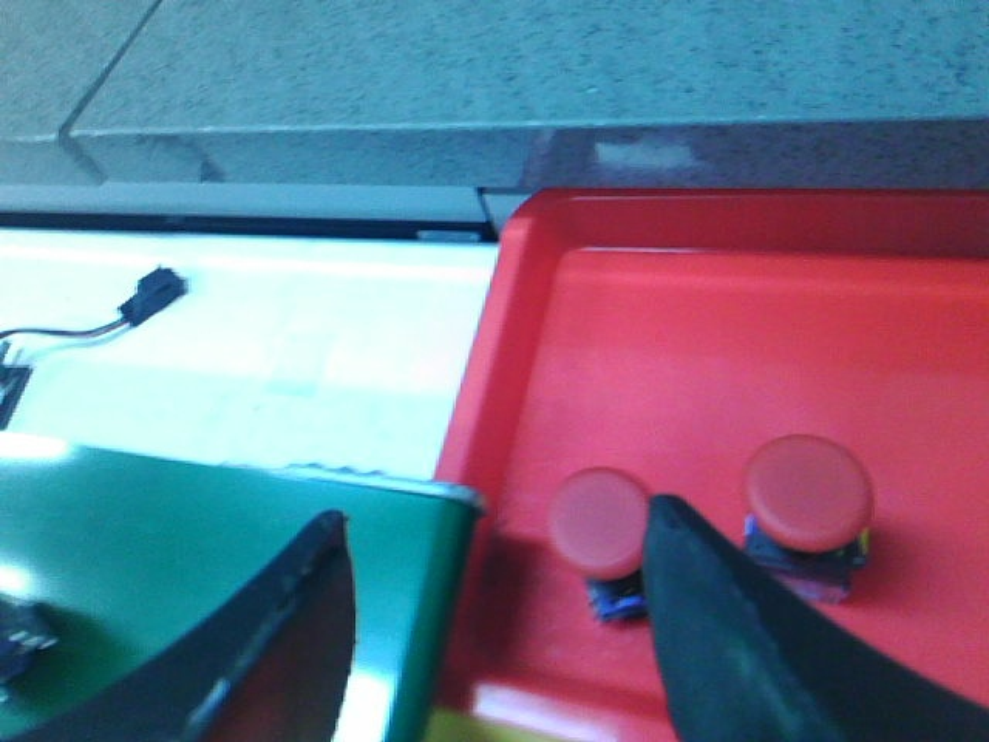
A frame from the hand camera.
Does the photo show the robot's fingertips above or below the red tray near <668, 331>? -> below
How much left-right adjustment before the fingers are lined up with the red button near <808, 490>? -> right: 96 mm
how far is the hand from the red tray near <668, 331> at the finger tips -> 269 mm
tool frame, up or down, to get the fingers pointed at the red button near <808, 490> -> down
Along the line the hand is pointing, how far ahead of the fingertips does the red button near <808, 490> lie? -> 112 mm
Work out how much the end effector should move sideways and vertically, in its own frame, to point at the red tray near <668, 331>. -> right: 82 mm / down: 49 mm
